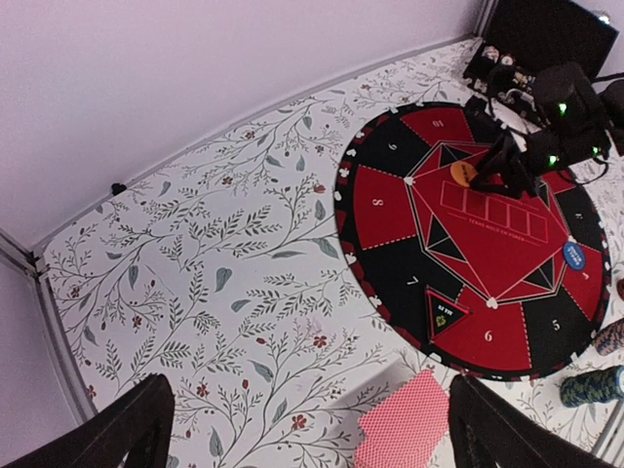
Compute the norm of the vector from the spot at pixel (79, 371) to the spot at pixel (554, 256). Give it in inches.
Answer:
About 25.9 in.
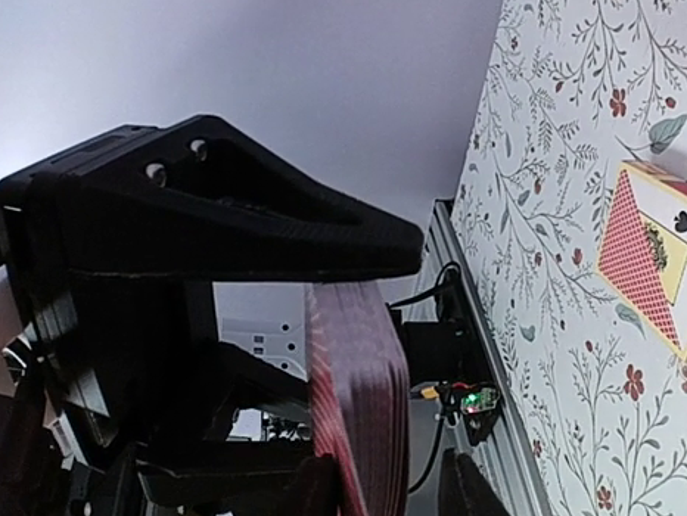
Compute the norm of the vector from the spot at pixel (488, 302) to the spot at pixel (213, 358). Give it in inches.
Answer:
About 13.3 in.
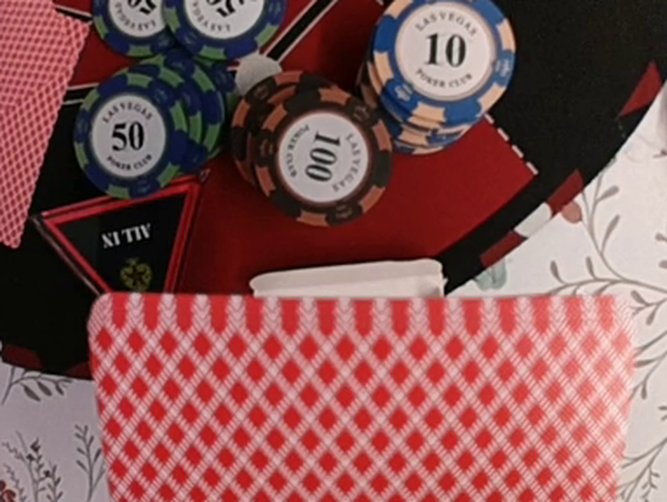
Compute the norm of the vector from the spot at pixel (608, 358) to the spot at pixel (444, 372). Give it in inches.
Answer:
About 0.8 in.
